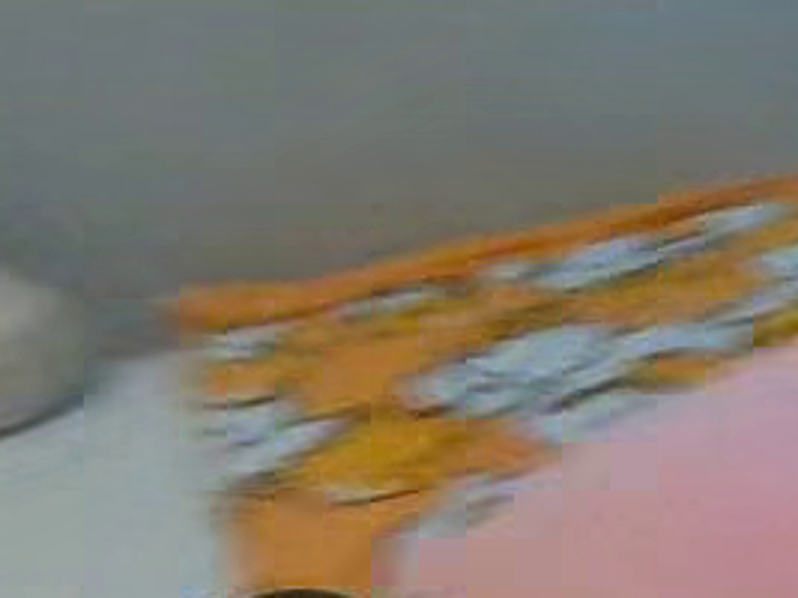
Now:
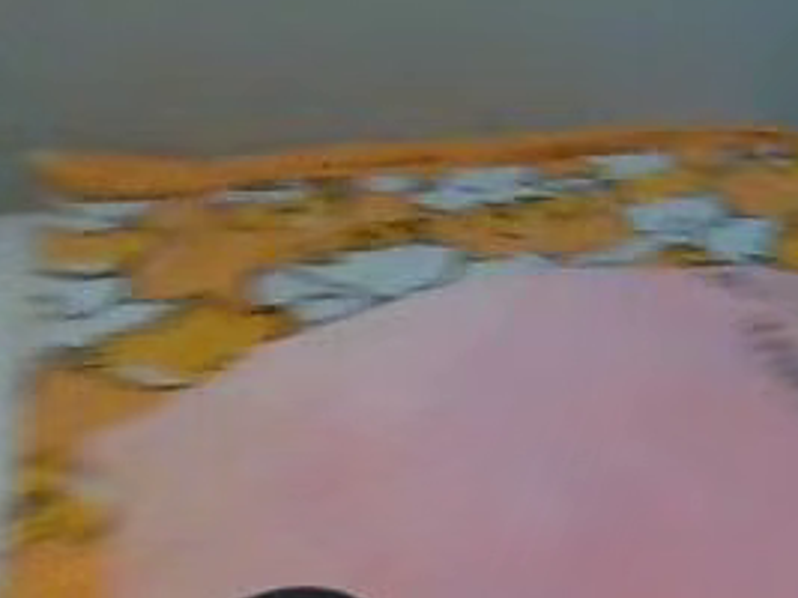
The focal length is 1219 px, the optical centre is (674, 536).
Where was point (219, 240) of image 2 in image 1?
[362, 350]
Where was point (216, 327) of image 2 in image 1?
[389, 434]
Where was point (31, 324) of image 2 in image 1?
[208, 457]
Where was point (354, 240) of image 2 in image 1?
[493, 331]
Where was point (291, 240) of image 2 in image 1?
[431, 340]
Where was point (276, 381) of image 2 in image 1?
[623, 480]
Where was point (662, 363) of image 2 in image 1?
out of view
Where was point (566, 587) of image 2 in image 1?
out of view
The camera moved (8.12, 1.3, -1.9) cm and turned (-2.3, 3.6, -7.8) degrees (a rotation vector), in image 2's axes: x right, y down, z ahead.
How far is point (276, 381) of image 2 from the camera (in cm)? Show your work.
Match in image 1: (623, 480)
Lens distortion: small
Without the rotation = (623, 480) rotated by (2.3, -3.6, 7.8) degrees = (557, 419)
Shift in x = 557 − 276 = 281 px
Pixels from centre = 557 − 674 = -117 px
Depth = (focal length × move right − pixels from centre × move ahead) / shift = (1219 × 8.12 − (-117) × (-1.9)) / 281 = (9898.28 − 222.3) / 281 = 9675.98 / 281 = 34.4 cm
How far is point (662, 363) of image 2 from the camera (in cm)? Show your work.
Match in image 1: out of view, so can't triangulate
Depth by eye ≈ 31.6 cm
